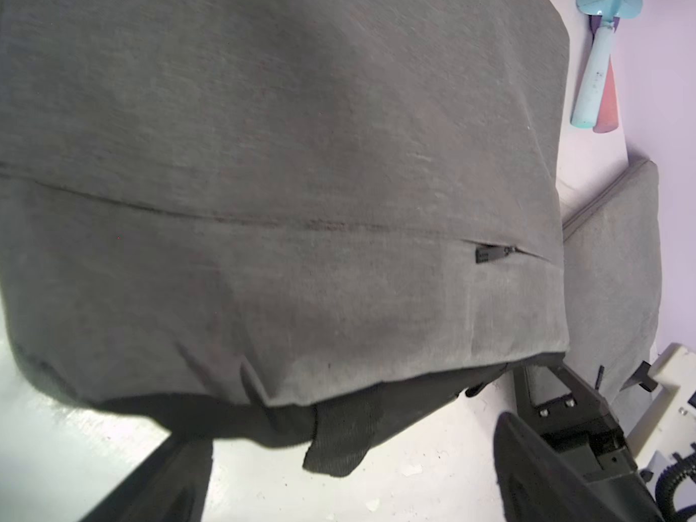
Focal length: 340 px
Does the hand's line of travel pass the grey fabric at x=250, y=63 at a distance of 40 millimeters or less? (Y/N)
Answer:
N.
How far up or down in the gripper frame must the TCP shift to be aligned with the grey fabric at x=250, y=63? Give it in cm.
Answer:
Up 8.6 centimeters.
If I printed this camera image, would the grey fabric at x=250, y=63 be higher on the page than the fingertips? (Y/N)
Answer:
Y.
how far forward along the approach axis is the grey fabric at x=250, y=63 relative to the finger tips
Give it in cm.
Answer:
Approx. 8.2 centimeters.
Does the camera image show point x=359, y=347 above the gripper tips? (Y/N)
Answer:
Y.
